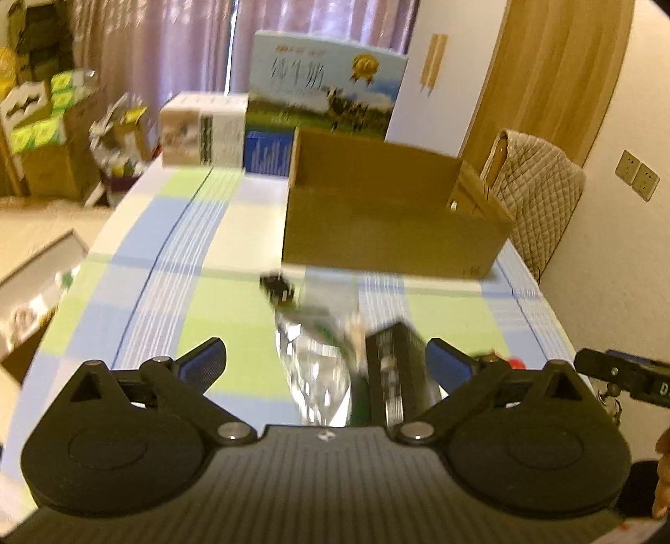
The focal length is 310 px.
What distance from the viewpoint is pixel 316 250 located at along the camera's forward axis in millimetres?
420

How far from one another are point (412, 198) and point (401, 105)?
92.0 centimetres

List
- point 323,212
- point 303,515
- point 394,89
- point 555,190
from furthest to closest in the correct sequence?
point 555,190
point 394,89
point 323,212
point 303,515

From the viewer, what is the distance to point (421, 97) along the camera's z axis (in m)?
1.06

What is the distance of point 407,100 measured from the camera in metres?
1.21

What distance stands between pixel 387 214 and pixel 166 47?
1.56 metres

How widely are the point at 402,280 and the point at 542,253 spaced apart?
0.81 meters

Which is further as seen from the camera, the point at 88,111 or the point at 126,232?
the point at 88,111

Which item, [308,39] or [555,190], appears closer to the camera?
[308,39]

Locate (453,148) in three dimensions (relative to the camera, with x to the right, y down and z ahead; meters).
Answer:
(0.376, -0.346, 0.828)

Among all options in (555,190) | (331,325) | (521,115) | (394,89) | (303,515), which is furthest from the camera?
(555,190)

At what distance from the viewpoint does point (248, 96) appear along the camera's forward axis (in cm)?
50.0

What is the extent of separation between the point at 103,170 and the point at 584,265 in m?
1.75

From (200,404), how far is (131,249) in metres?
0.43

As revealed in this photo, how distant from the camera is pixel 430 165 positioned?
22.03 inches

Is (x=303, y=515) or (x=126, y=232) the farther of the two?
(x=126, y=232)

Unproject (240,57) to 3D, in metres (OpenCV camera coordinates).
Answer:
(-0.411, -0.997, 1.226)

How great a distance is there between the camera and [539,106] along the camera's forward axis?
0.65 metres

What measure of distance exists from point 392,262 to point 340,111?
29.9 cm

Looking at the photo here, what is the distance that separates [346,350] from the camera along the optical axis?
0.31 m

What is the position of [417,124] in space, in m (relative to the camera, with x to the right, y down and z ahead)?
(0.355, -0.544, 1.093)

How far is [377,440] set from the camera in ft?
0.19

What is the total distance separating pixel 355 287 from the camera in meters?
0.44
